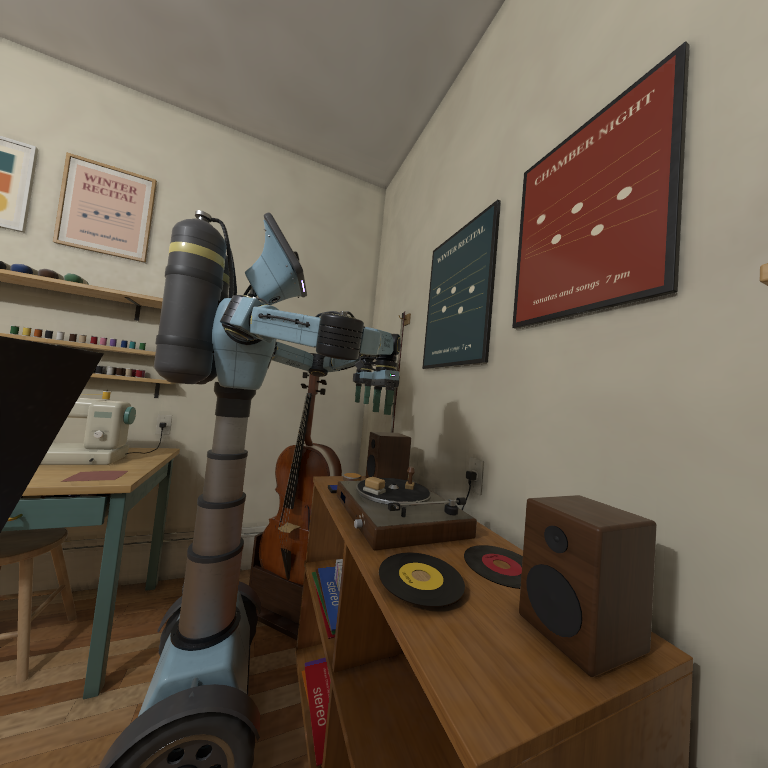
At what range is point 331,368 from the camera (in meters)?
1.372

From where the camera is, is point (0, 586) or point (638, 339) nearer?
point (638, 339)

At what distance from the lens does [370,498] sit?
87.1cm

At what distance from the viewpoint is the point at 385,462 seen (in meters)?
1.211

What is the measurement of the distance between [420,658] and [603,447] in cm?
55.9

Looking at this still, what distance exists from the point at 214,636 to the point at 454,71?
2.505m

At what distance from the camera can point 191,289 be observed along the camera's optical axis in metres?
0.819

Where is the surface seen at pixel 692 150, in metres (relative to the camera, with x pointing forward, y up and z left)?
(0.564, 0.453, -0.599)

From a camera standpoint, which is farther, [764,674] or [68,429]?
[68,429]

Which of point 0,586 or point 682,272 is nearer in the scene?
point 682,272

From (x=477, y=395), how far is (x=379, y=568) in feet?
2.168

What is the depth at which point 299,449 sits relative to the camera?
4.853 ft

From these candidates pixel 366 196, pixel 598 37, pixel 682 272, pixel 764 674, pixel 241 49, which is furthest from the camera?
pixel 366 196

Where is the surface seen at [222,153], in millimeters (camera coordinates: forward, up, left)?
(1822, 1446, 1013)

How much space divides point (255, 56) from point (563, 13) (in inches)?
54.48

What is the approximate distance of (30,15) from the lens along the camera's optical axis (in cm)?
134.7

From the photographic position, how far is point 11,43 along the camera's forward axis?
4.799 feet

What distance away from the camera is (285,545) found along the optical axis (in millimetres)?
1499

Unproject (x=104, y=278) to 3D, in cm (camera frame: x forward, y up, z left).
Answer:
(159.6, 58.0, 153.7)

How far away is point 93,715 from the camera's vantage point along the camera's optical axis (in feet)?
3.239

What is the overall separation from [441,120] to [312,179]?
0.951 m

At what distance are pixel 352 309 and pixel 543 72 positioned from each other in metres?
1.491

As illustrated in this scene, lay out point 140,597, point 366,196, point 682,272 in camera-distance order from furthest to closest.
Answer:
1. point 366,196
2. point 140,597
3. point 682,272
